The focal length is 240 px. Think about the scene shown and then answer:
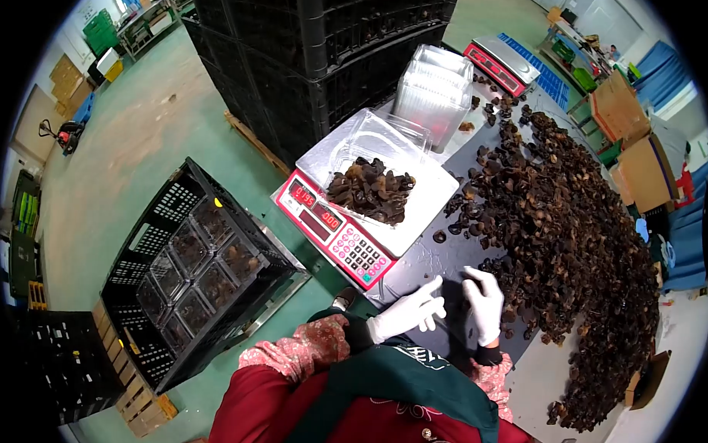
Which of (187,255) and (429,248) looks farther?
(187,255)

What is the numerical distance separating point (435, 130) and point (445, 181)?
0.149 meters

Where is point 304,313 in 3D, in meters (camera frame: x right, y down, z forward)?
(-0.277, 0.507, 1.218)

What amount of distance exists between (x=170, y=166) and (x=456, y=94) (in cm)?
182.0

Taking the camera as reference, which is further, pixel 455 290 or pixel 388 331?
pixel 455 290

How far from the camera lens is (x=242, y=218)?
66.6 cm

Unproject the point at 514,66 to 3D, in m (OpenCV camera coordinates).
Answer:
(0.698, -0.696, 0.688)

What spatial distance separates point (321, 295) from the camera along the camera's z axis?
123.9 cm

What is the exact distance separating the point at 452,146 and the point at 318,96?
40.7 centimetres

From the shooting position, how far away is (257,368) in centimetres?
27.7

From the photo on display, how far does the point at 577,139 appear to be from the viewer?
26.84 inches

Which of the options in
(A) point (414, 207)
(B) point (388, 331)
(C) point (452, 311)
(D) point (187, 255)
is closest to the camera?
(B) point (388, 331)

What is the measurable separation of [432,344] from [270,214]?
46.88 inches

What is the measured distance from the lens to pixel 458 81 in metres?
0.526

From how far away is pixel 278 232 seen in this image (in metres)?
1.352

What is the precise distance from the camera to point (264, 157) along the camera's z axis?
1.380 m

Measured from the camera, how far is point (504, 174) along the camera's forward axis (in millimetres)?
553

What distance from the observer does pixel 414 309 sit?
0.362 metres

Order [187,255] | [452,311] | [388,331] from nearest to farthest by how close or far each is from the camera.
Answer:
[388,331] < [452,311] < [187,255]

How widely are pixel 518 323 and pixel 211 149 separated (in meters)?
1.884

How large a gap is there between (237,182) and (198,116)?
0.800 metres

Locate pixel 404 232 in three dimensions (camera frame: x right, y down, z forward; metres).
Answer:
(0.099, 0.022, 0.452)
